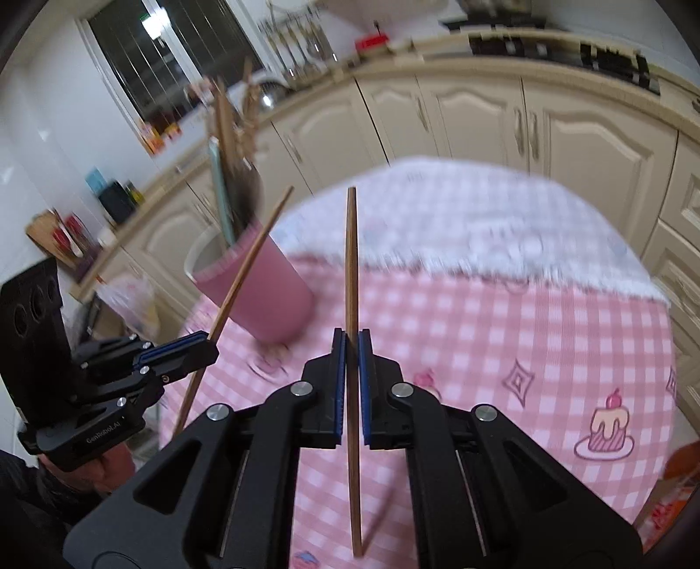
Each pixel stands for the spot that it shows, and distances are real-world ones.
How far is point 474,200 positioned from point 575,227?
12.2cm

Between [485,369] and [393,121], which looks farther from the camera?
[393,121]

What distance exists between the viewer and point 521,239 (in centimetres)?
22.2

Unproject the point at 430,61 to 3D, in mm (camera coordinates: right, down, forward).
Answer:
(245, -658, 639)

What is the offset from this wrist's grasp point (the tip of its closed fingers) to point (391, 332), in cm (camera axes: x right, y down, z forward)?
(3.2, 1.6, 9.4)

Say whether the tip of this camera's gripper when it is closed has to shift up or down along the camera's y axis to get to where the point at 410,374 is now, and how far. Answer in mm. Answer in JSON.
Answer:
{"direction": "down", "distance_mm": 44}

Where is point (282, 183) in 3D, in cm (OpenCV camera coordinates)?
(-30.9, -38.3, 113.0)

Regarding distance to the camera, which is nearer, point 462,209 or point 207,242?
point 207,242

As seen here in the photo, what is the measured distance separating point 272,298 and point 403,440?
18.5 cm

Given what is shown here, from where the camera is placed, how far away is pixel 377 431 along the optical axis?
6.5cm

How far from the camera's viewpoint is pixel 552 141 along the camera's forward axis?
47.2 cm

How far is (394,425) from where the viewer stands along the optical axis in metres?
0.067

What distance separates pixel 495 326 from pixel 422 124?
93.0cm

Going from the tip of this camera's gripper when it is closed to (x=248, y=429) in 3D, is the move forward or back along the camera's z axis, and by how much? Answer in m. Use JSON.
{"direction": "back", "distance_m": 0.066}

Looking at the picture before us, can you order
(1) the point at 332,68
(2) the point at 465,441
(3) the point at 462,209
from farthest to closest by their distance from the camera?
(1) the point at 332,68 > (3) the point at 462,209 > (2) the point at 465,441

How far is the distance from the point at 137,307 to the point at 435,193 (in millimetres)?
1226

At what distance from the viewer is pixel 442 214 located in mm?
286

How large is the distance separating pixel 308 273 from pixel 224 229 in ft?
0.382

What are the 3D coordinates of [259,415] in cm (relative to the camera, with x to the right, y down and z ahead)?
(-2.6, 4.0, 6.4)

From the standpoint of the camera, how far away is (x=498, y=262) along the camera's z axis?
21.7 cm

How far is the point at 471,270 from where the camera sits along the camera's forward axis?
0.738 feet

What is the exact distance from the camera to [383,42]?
3.929ft

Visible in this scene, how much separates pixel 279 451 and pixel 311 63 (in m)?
1.845

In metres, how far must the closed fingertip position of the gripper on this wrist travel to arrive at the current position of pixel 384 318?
0.109

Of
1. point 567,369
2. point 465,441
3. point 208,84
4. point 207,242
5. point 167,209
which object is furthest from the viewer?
point 208,84

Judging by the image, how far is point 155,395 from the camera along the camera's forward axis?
4.47 inches

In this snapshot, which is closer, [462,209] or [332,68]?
[462,209]
